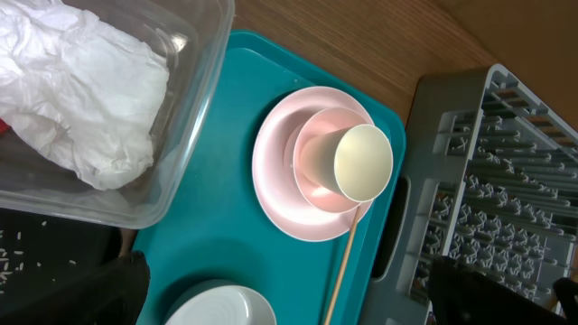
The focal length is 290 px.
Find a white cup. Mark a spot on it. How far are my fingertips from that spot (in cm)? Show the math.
Where the fingertips would meet: at (287, 267), depth ≈ 9.5 cm
White cup: at (348, 154), depth ≈ 28.0 cm
Forward = object depth - fingertip depth = 28.0 - 9.5 = 18.5 cm
Right of the fingertips ≈ 5.6 cm
Down from the fingertips ≈ -4.2 cm
Straight-line distance = √(forward² + right² + down²) = √(18.5² + 5.6² + (-4.2)²) = 19.8 cm
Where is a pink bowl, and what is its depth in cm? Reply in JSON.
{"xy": [331, 120], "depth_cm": 33.3}
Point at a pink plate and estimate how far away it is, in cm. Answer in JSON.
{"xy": [312, 225], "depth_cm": 36.5}
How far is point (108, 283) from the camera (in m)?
0.074
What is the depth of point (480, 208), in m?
0.497
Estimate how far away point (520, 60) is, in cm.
52.0
